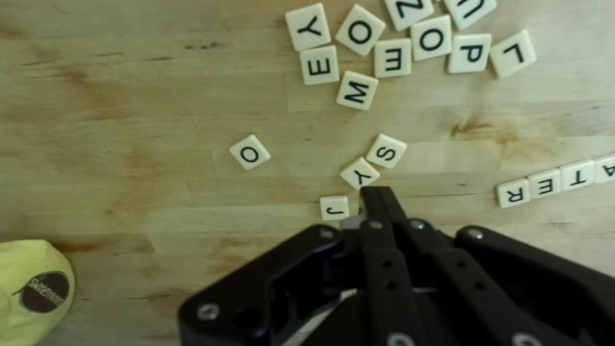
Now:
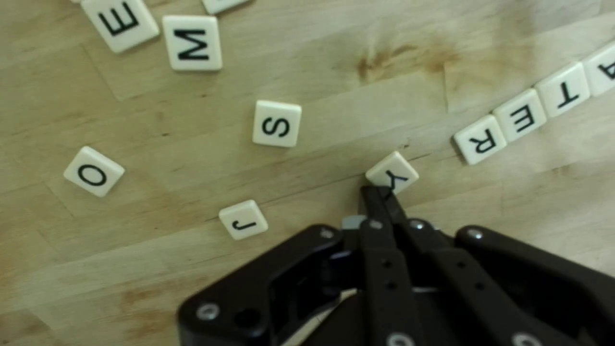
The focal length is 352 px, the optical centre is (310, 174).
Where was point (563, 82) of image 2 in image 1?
[578, 170]
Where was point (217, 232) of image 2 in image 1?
[310, 212]
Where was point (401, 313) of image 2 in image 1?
on the gripper
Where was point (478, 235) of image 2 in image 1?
on the gripper
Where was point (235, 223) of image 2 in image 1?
[329, 208]
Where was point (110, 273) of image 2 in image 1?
[220, 222]
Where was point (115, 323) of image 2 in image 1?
[203, 259]
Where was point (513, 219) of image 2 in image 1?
hidden
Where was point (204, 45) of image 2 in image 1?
[364, 94]
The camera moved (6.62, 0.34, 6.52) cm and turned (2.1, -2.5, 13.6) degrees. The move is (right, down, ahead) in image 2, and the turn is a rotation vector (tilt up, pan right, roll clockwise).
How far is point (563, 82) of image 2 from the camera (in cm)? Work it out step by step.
Match in image 1: (578, 170)
Lens distortion: small
Without the rotation = (578, 170) rotated by (-2.1, 2.5, -13.6) degrees = (595, 116)
Parallax in y = 116 - 82 = 34 px
Pixels from centre = 116 - 174 = -58 px
Depth = (focal length * move down - pixels from centre * move ahead) / parallax = (352 * 0.34 - (-58) * 6.52) / 34 = (119.68 - (-378.16)) / 34 = 497.84 / 34 = 14.6 cm
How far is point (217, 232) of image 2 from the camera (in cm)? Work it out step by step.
Match in image 1: (310, 212)
Lens distortion: small
Without the rotation = (310, 212) rotated by (-2.1, 2.5, -13.6) degrees = (336, 222)
Parallax in x = 336 - 217 = 119 px
Pixels from centre = 336 - 310 = 26 px
Depth = (focal length * move right - pixels from centre * move ahead) / parallax = (352 * 6.62 - 26 * 6.52) / 119 = (2330.24 - 169.52) / 119 = 2160.72 / 119 = 18.2 cm
